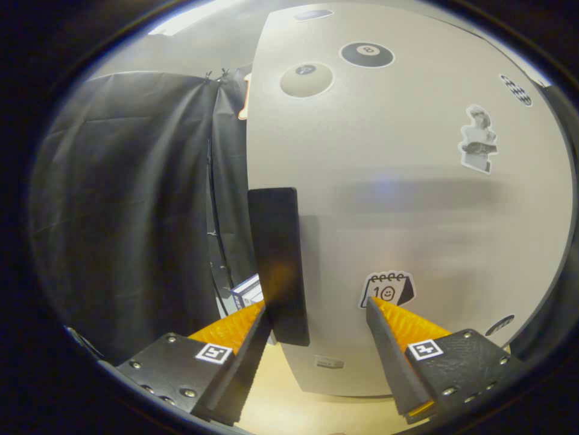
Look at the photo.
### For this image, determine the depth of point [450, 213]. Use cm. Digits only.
9.1

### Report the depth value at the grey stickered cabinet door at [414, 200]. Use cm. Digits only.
9.9

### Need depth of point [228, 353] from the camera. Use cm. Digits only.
6.6

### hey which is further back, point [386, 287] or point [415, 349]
point [386, 287]

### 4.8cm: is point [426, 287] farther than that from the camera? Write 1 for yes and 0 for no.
1

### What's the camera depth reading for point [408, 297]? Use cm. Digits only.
10.8

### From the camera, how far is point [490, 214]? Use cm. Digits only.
7.8

